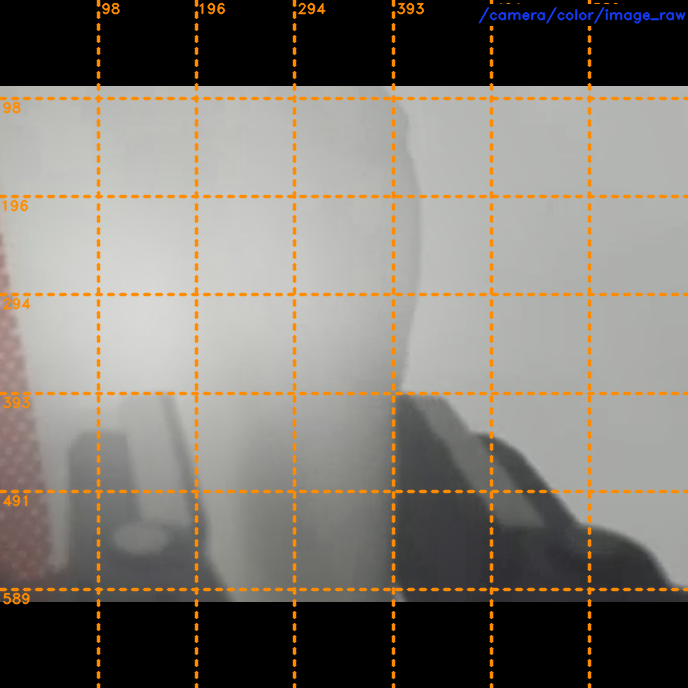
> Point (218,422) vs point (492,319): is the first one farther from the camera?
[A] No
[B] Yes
A
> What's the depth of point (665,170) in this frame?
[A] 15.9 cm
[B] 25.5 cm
B
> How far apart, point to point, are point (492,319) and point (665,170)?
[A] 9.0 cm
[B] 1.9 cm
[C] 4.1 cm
C
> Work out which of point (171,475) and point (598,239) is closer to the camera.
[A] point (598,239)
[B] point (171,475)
B
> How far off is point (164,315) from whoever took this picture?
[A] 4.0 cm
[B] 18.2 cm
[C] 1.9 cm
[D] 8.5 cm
B
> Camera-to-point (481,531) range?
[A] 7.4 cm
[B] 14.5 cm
B
